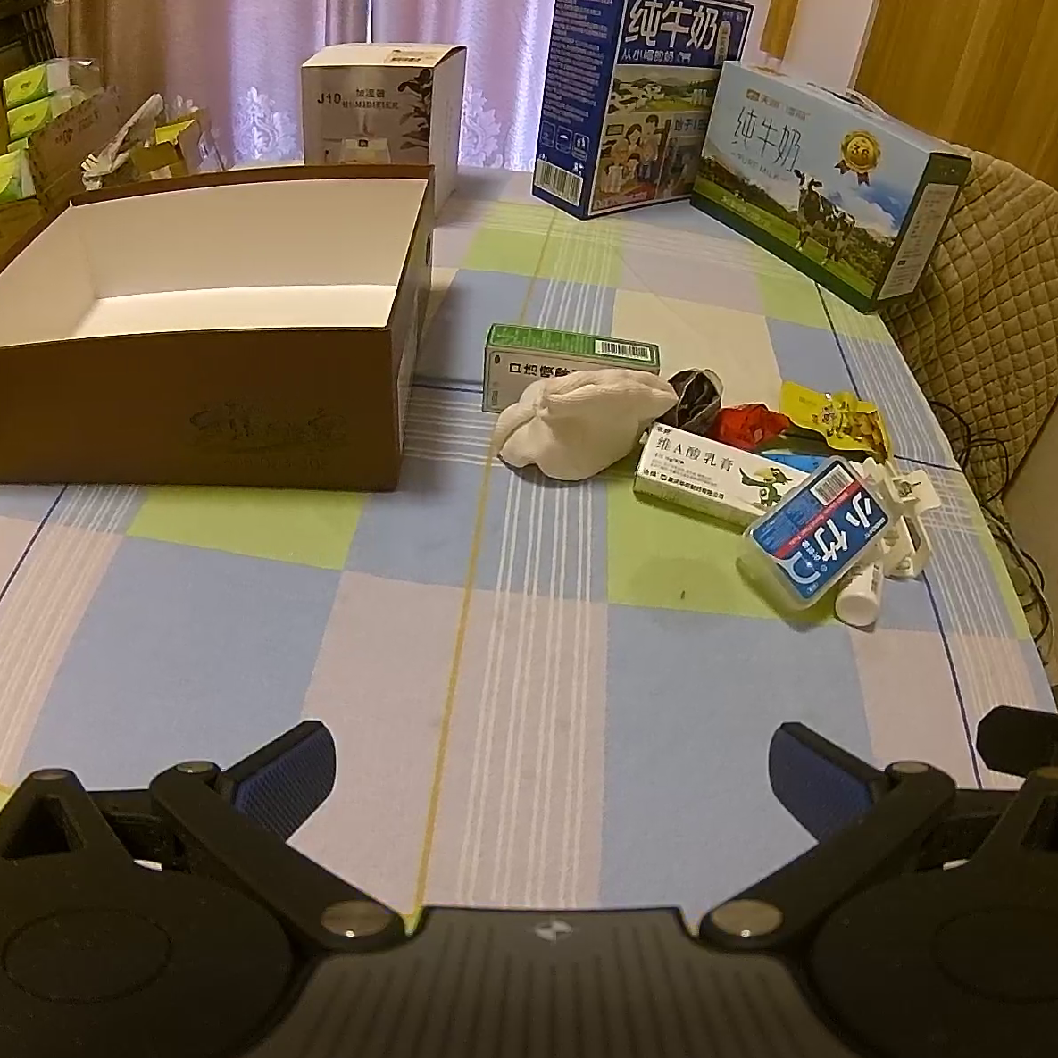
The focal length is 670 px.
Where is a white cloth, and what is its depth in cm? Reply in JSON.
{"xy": [568, 425], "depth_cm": 37.3}
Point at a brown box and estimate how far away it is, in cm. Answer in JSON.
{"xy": [215, 336], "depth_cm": 28.3}
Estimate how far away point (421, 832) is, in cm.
26.4
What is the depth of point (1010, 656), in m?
0.36
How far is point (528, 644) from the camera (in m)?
0.33
